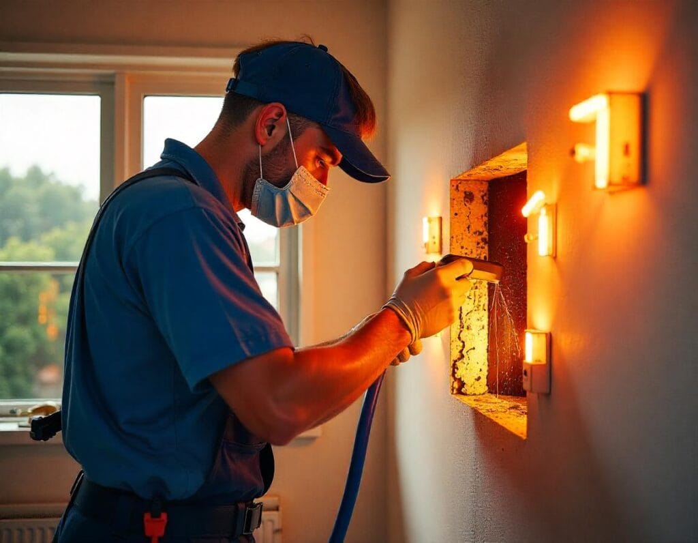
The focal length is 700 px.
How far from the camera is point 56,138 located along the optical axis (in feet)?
10.3

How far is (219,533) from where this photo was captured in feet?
3.77

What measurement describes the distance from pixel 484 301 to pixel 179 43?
6.26ft

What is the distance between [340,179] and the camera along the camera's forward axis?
310 cm

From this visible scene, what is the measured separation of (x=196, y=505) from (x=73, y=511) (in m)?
0.23

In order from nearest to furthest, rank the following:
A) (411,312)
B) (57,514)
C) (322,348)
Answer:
1. (322,348)
2. (411,312)
3. (57,514)

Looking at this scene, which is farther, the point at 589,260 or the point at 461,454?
the point at 461,454

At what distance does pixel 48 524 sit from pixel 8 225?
1307mm

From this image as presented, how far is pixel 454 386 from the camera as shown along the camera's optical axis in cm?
191

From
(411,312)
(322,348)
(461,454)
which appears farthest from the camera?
(461,454)

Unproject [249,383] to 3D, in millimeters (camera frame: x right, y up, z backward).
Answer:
(-134, -150, -934)

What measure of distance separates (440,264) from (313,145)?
356 millimetres

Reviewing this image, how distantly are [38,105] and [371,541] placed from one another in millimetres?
2445

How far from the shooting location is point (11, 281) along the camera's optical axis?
10.3 feet

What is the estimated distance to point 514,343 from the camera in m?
1.79

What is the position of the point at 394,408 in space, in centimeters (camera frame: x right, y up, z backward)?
(19, -57, -290)

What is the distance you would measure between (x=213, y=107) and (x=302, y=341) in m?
1.14

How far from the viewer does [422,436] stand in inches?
91.7

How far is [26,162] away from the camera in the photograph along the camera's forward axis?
3.14 m

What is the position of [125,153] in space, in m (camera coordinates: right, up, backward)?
(-0.98, 0.52, -3.07)

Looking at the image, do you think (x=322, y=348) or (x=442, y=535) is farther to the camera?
(x=442, y=535)

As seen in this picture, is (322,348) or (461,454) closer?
(322,348)

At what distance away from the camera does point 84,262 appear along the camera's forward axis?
1108 millimetres
